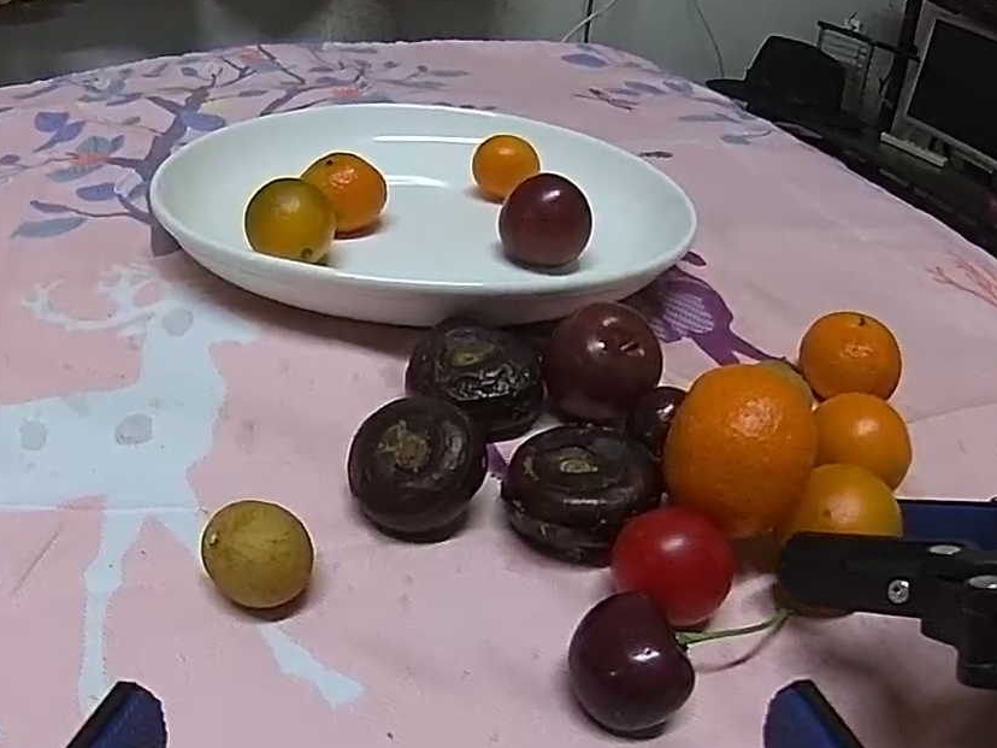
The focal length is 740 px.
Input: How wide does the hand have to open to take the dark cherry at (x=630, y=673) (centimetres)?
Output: Close to 2.5 cm.
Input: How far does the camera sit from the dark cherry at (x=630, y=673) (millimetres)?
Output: 148 mm, roughly.
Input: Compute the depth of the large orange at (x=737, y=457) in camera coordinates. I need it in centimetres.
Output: Looks like 17.1 cm.
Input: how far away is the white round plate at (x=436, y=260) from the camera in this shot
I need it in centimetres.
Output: The depth is 31.5 cm.
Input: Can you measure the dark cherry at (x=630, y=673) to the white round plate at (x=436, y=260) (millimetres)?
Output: I get 221 mm.
